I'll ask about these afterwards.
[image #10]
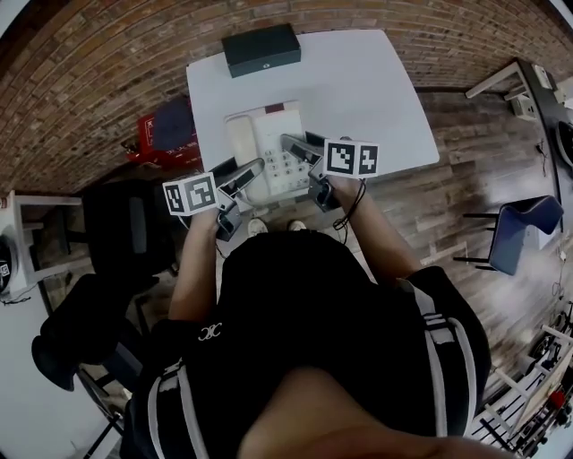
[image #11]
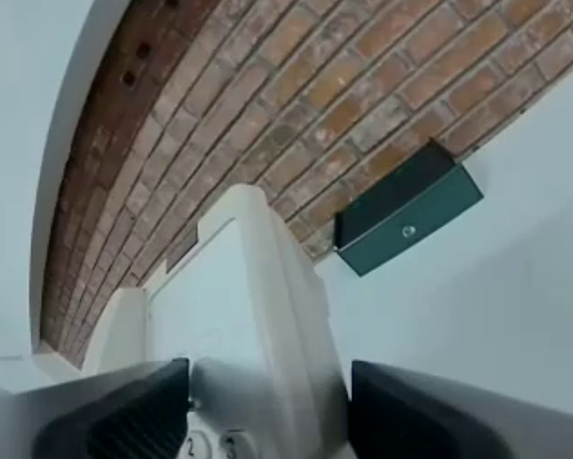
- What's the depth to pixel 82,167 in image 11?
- 68.1cm
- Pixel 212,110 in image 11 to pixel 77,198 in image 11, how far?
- 59.1cm
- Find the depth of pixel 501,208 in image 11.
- 34.3cm
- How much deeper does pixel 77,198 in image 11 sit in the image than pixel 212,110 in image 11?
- 21.5cm
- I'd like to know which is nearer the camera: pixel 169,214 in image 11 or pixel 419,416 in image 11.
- Pixel 419,416 in image 11
